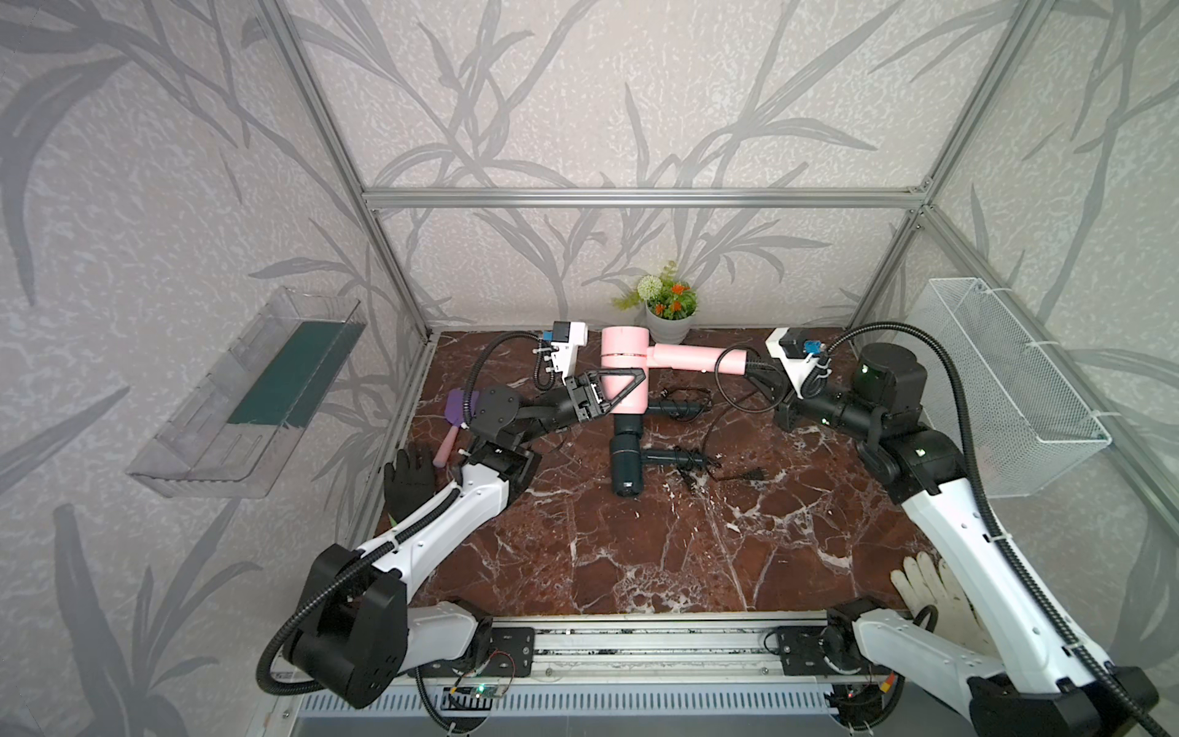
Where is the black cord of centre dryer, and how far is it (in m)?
(665, 390), 1.081 m
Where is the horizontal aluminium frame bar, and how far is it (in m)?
(890, 196), 0.983 m
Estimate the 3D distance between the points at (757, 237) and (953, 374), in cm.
64.6
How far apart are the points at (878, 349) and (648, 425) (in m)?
0.58
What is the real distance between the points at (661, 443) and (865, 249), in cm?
67.7
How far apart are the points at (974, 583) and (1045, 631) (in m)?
0.06
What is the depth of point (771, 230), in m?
1.05
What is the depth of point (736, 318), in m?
1.25
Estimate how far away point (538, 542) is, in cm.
87.0
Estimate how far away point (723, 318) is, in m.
1.24
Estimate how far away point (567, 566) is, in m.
0.84
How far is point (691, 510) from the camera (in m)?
0.91
